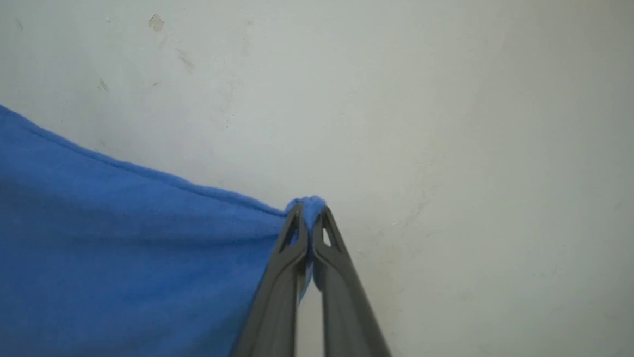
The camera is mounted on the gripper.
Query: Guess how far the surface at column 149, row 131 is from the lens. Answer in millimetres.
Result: 324mm, roughly.
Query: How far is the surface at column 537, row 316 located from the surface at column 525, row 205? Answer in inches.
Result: roughly 6.4in
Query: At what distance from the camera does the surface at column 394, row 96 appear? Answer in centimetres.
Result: About 26.7cm.
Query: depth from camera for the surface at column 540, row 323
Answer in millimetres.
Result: Estimated at 333mm.
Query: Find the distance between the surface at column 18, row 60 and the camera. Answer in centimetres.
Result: Looks like 32.2cm.
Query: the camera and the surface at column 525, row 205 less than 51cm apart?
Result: Yes
